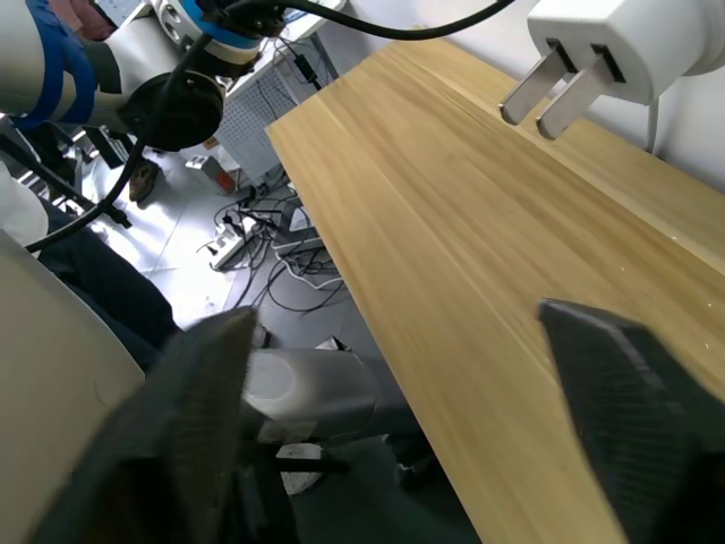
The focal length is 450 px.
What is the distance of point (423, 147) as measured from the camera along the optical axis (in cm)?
51.8

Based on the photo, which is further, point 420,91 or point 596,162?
point 420,91

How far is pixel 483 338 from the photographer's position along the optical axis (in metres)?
0.348

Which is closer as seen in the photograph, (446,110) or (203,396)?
(203,396)

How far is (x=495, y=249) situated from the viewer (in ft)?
1.288

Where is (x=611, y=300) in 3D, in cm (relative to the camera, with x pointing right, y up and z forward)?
(18.5, -2.3, 32.7)

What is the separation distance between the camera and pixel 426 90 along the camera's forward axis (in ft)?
1.929

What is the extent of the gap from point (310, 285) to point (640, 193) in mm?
1044

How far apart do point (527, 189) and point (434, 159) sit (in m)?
0.119

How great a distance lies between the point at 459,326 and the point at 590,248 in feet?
0.411

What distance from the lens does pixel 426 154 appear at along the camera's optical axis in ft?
1.669

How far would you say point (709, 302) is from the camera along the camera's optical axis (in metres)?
0.302

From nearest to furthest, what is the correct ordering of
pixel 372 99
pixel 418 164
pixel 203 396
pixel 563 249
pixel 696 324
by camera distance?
pixel 203 396 → pixel 696 324 → pixel 563 249 → pixel 418 164 → pixel 372 99

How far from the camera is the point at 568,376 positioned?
3.64 inches

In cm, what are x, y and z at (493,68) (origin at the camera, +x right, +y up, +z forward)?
(16.5, 25.6, 55.5)

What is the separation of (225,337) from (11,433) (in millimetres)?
128

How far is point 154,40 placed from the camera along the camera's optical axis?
291 mm

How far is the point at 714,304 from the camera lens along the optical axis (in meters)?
0.300

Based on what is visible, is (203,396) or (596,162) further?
(596,162)

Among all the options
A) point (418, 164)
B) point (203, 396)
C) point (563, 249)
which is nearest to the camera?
point (203, 396)

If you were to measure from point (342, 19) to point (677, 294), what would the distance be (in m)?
0.297

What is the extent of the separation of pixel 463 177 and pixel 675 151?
18.5 cm

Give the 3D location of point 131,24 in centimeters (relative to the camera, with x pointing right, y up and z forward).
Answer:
(-15.4, 16.4, 29.0)
